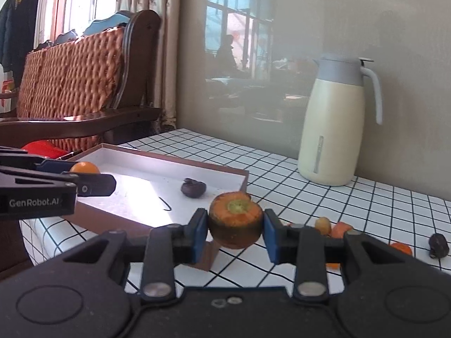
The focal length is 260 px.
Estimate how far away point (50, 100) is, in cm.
104.9
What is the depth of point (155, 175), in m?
0.51
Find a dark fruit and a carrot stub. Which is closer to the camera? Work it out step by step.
Dark fruit: at (438, 245), depth ≈ 28.1 cm
Carrot stub: at (235, 218), depth ≈ 12.9 cm
Depths: 12.9 < 28.1
Answer: carrot stub
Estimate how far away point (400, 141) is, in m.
0.53
